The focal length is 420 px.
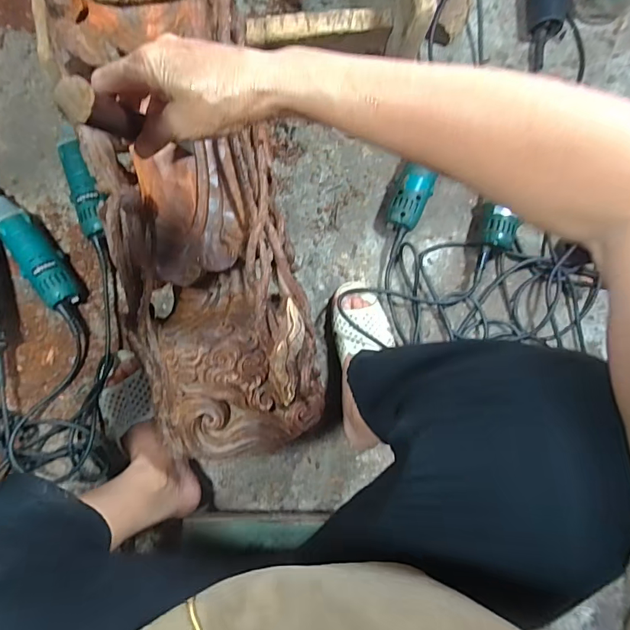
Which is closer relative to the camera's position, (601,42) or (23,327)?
(23,327)

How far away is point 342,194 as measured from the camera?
0.68 meters

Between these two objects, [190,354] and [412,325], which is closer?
[190,354]

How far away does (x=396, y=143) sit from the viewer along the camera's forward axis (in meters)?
0.24

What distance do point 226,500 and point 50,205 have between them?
0.52 meters

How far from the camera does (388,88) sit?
0.766ft

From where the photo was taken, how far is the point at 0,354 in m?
0.56

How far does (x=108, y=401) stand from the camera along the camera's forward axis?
58.0cm

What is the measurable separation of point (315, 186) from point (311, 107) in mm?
434

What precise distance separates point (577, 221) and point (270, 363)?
0.31 meters

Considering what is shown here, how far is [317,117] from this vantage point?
258mm

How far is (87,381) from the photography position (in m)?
0.60

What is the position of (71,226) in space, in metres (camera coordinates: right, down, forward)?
(-0.378, -0.137, 0.623)

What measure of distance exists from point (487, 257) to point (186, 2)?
1.696ft

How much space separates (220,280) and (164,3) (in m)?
0.26

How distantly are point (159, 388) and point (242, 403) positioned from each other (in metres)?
0.10

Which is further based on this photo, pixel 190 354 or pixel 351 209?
pixel 351 209

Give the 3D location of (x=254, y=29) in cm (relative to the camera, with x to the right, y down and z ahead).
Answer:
(-7.6, -34.4, 51.2)

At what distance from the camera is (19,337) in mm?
591

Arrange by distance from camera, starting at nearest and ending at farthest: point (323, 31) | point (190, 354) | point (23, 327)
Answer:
point (190, 354), point (323, 31), point (23, 327)

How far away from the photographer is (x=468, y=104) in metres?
0.22

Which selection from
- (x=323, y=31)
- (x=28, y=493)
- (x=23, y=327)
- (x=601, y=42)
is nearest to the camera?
(x=28, y=493)

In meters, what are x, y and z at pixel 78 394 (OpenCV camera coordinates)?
(-0.354, 0.118, 0.597)
